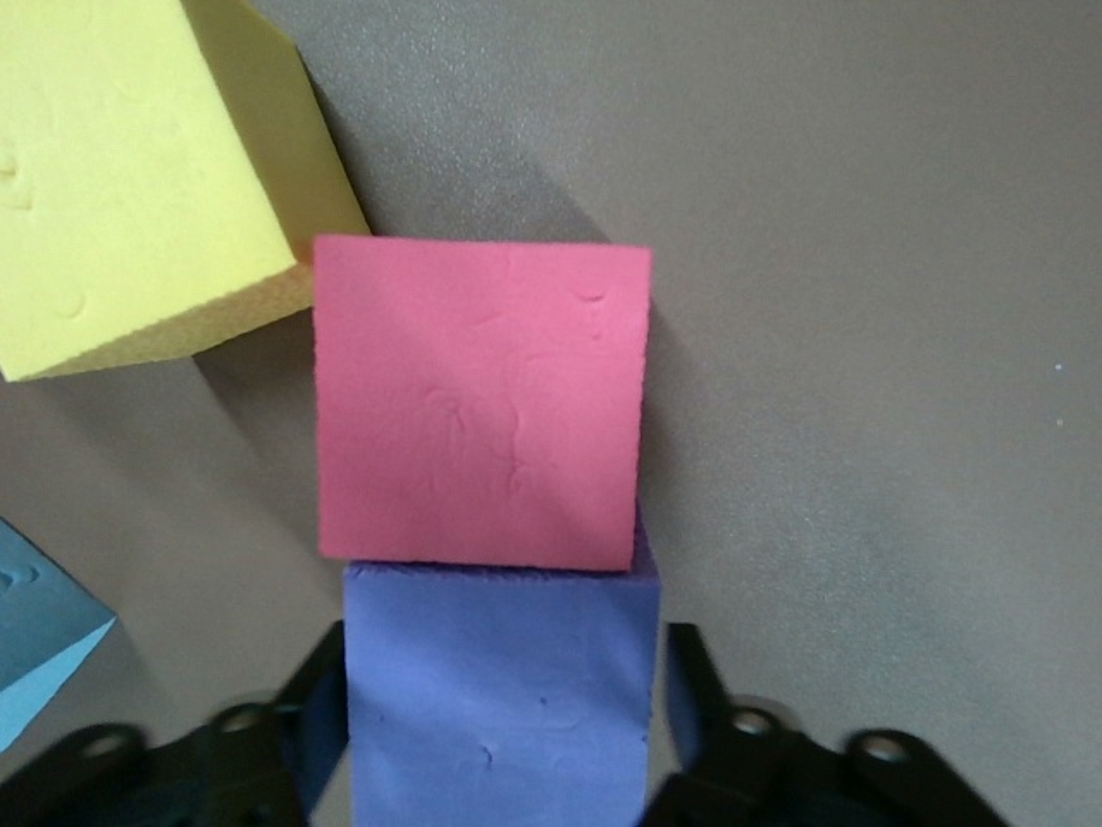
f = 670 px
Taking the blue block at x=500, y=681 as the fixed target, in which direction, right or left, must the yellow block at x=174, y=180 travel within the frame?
right
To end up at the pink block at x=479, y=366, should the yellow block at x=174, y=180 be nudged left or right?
right
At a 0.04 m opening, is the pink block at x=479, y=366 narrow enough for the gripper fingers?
no
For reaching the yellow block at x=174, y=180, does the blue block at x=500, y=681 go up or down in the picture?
up
